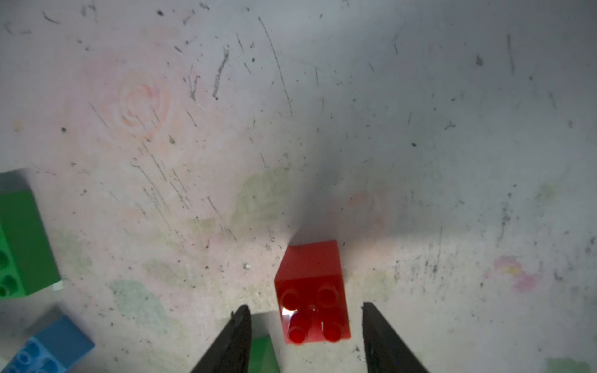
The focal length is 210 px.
Distance from the fingertips to the green brick at (262, 356): 6.5 centimetres.
